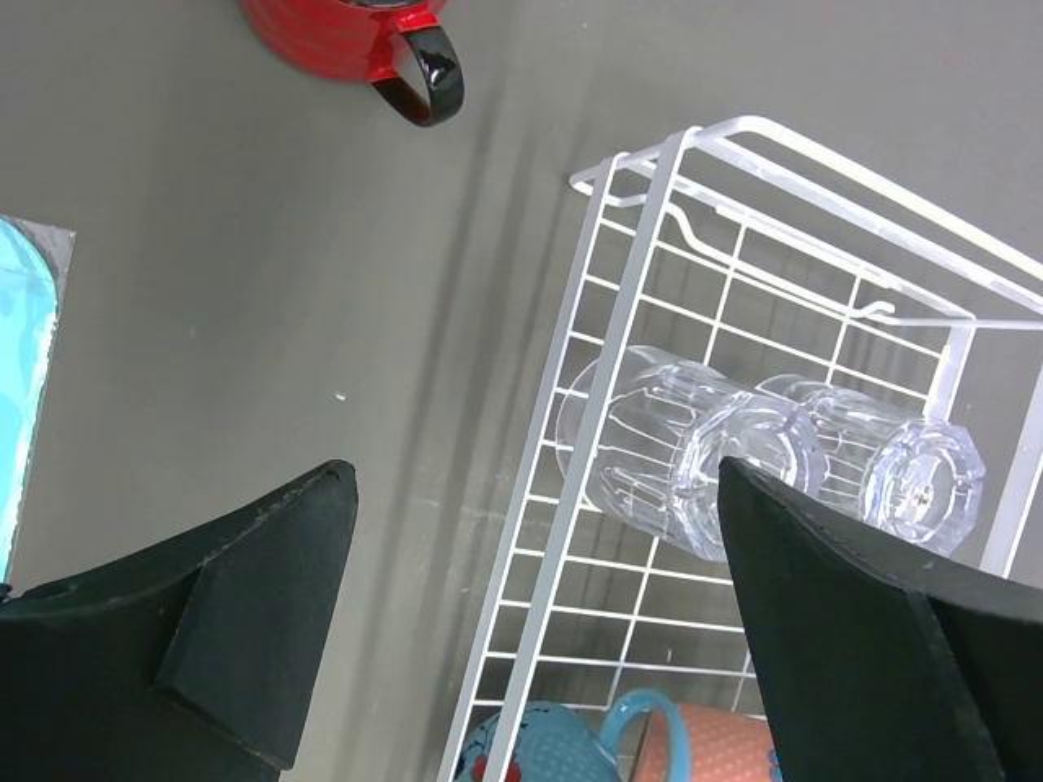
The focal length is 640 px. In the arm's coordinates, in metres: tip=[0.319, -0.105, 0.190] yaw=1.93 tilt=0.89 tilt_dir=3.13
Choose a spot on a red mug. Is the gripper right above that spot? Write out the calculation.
Red mug: pixel (334, 39)
Where the gripper would land: (392, 412)
Gap right in the picture ≈ -0.030 m
Gap up in the picture ≈ 0.147 m
Picture right, in the arm's axes = (cos(yaw), sin(yaw)) = (cos(1.93), sin(1.93)) = (-0.352, 0.936)
Picture up, in the arm's axes = (-sin(yaw), cos(yaw)) = (-0.936, -0.352)
Move = gap right × picture right + gap up × picture up = -0.030 × (-0.352, 0.936) + 0.147 × (-0.936, -0.352) = (-0.127, -0.080) m
New position = tip + move = (0.319, -0.105) + (-0.127, -0.080) = (0.192, -0.185) m
Length of the move = √((-0.127)² + (-0.080)²) = 0.150 m
Lined up (within 0.02 m)? 0.150 ≥ 0.02, so no
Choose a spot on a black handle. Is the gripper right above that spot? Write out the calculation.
Black handle: pixel (432, 49)
Where the gripper would land: (392, 412)
Gap right in the picture ≈ 0.000 m
Gap up in the picture ≈ 0.136 m
Picture right, in the arm's axes = (cos(yaw), sin(yaw)) = (cos(1.93), sin(1.93)) = (-0.352, 0.936)
Picture up, in the arm's axes = (-sin(yaw), cos(yaw)) = (-0.936, -0.352)
Move = gap right × picture right + gap up × picture up = 0.000 × (-0.352, 0.936) + 0.136 × (-0.936, -0.352) = (-0.127, -0.048) m
New position = tip + move = (0.319, -0.105) + (-0.127, -0.048) = (0.192, -0.153) m
Length of the move = √((-0.127)² + (-0.048)²) = 0.136 m
Lined up (within 0.02 m)? 0.136 ≥ 0.02, so no
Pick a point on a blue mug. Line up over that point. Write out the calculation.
Blue mug: pixel (556, 745)
Where the gripper would land: (392, 412)
Gap right in the picture ≈ 0.063 m
Gap up in the picture ≈ -0.155 m
Picture right, in the arm's axes = (cos(yaw), sin(yaw)) = (cos(1.93), sin(1.93)) = (-0.352, 0.936)
Picture up, in the arm's axes = (-sin(yaw), cos(yaw)) = (-0.936, -0.352)
Move = gap right × picture right + gap up × picture up = 0.063 × (-0.352, 0.936) + (-0.155) × (-0.936, -0.352) = (0.123, 0.114) m
New position = tip + move = (0.319, -0.105) + (0.123, 0.114) = (0.442, 0.009) m
Length of the move = √(0.123² + 0.114²) = 0.168 m
Lined up before the move (within 0.02 m)? 0.168 ≥ 0.02, so no
